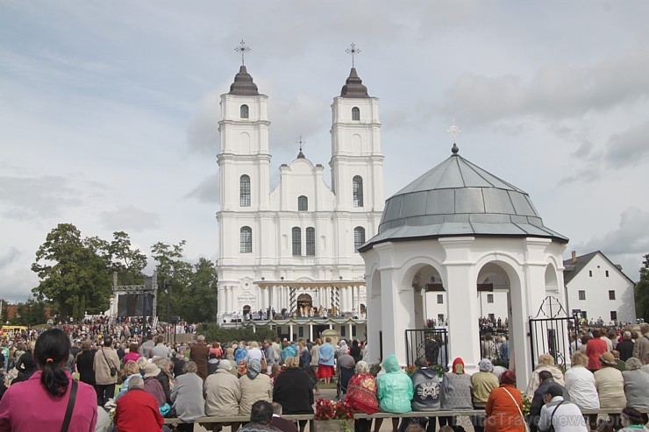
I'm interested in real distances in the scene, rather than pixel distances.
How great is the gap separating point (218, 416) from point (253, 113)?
195ft

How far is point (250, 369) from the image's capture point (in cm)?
1037

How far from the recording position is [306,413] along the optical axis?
34.3ft

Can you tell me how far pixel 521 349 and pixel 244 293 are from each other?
50.9 meters

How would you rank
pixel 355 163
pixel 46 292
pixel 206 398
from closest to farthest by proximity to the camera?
1. pixel 206 398
2. pixel 46 292
3. pixel 355 163

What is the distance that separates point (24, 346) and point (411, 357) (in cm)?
963

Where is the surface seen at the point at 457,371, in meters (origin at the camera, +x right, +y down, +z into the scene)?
(1.98, 2.32, 10.65)

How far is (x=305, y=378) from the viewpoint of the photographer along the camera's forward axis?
10.4 m

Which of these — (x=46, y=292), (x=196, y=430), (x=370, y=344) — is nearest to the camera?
(x=196, y=430)

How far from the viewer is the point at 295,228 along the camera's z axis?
224 ft

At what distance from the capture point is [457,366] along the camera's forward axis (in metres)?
10.5

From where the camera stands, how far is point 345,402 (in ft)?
35.4

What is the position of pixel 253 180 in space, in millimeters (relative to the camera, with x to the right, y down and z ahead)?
(-6707, -3374, 67125)

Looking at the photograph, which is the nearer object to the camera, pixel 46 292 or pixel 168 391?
pixel 168 391

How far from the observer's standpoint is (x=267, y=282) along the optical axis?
63.3 metres

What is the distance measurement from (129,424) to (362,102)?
64048 millimetres

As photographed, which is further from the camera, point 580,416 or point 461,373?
point 461,373

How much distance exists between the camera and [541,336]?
15070 millimetres

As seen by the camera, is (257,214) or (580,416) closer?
(580,416)

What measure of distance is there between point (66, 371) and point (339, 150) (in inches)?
2535

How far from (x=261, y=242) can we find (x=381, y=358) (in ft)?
164

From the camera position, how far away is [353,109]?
69625 millimetres

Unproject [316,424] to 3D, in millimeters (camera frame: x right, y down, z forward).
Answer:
(-124, 3100, 10625)
